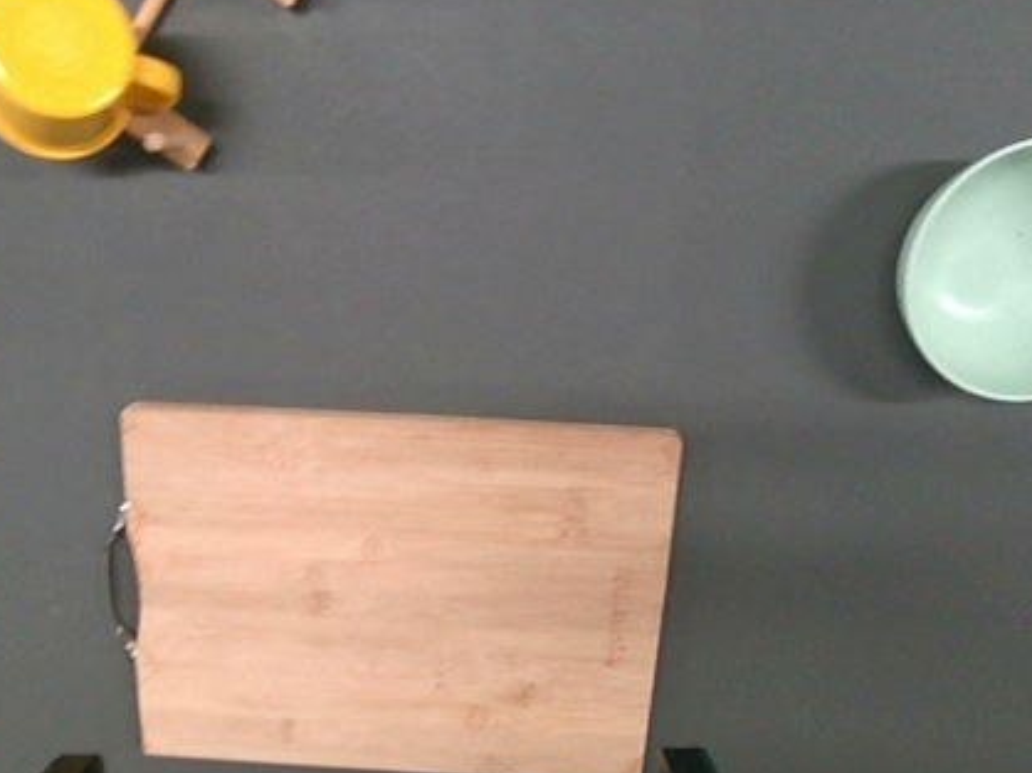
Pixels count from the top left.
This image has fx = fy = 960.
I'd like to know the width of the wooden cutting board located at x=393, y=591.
32.8 centimetres
